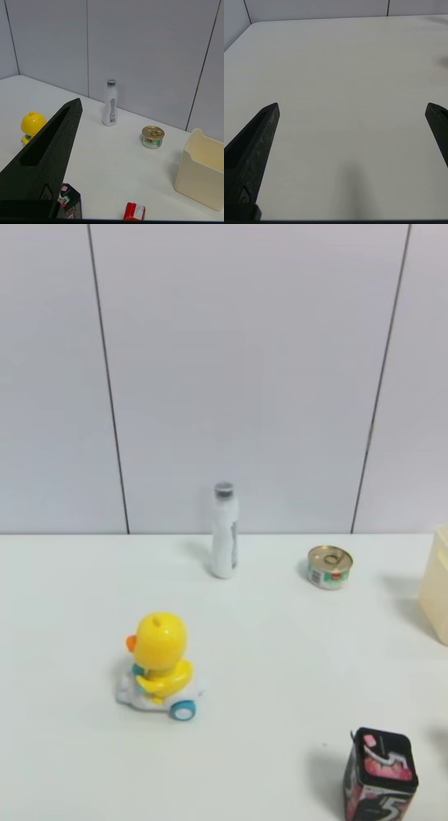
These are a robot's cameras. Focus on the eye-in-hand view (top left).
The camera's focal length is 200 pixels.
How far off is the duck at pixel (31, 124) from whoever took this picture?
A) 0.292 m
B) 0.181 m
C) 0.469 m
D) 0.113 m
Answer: C
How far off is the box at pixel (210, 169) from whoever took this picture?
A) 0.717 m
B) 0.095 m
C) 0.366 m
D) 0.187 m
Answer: C
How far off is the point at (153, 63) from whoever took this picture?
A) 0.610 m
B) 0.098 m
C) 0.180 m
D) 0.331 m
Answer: A
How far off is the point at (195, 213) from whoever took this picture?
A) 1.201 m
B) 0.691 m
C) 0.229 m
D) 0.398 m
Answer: D
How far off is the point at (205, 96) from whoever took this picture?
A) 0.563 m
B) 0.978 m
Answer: A
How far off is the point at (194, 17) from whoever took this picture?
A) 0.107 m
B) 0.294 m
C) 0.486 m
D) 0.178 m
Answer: C
